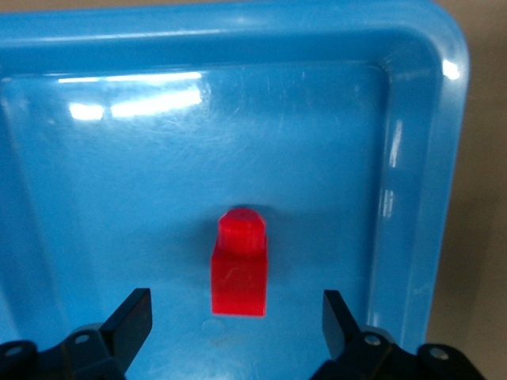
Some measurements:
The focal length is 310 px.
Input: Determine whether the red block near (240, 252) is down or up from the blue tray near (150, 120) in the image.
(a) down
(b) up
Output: a
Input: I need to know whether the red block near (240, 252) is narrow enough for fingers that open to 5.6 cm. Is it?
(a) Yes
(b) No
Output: a
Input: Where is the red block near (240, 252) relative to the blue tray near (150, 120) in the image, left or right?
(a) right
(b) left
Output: a
